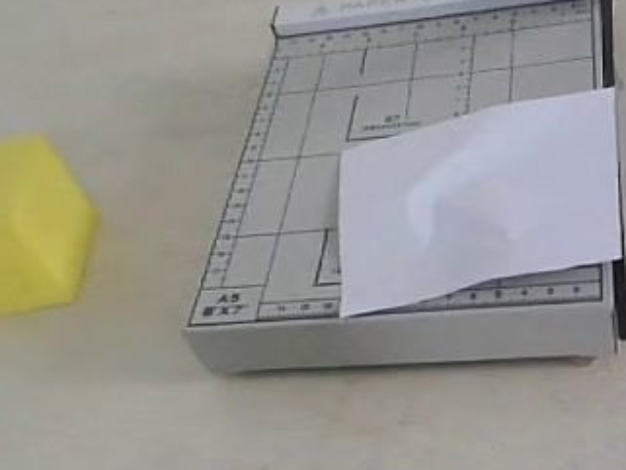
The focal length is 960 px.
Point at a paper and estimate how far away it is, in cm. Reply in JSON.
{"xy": [504, 192], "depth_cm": 40.5}
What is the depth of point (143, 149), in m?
0.55
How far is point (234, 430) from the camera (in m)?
0.41
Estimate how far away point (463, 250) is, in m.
0.39
